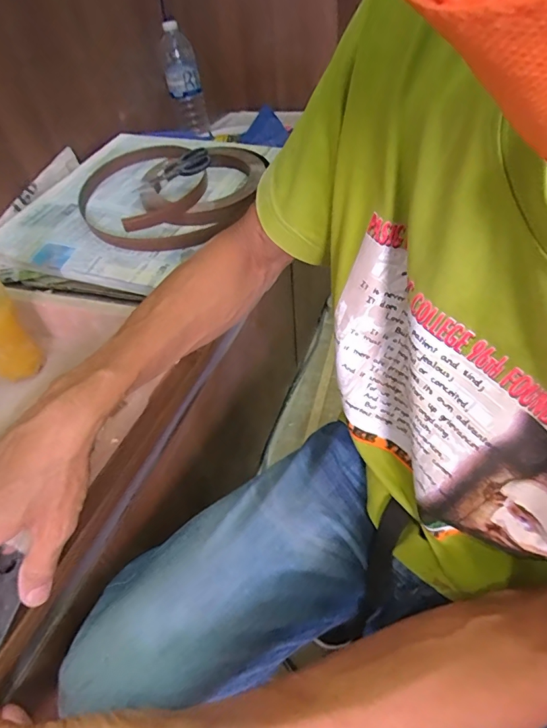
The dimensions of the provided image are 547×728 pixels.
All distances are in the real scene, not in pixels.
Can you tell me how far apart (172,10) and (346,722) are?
4.829 feet

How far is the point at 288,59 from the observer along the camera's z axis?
1300mm

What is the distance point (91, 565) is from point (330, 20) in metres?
1.495

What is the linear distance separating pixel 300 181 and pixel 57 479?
0.875 feet

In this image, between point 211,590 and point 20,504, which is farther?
point 211,590

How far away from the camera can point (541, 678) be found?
0.833 feet

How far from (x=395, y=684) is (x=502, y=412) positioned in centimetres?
18.6

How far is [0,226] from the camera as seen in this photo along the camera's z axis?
2.198 feet

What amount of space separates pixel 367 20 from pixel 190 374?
0.350 meters

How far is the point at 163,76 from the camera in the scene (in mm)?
1102

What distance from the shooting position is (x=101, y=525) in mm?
368

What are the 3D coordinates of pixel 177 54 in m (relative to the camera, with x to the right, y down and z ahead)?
(-0.241, -0.778, 1.060)

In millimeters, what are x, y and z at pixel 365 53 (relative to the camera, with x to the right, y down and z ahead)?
(51, -174, 236)

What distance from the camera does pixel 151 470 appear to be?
1.403 feet

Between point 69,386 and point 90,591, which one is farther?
point 90,591

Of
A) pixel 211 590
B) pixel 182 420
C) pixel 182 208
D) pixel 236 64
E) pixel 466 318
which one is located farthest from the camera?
pixel 236 64

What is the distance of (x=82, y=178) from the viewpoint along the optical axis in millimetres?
766

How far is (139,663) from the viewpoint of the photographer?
0.997 feet

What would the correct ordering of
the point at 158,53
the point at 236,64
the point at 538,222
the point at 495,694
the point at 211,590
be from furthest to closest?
the point at 236,64
the point at 158,53
the point at 211,590
the point at 495,694
the point at 538,222

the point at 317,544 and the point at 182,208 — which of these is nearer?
the point at 317,544

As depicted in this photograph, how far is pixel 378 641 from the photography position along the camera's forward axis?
29.8 cm

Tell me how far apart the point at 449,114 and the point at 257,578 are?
0.348m

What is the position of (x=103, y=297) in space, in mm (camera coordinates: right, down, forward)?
(-237, -93, 589)
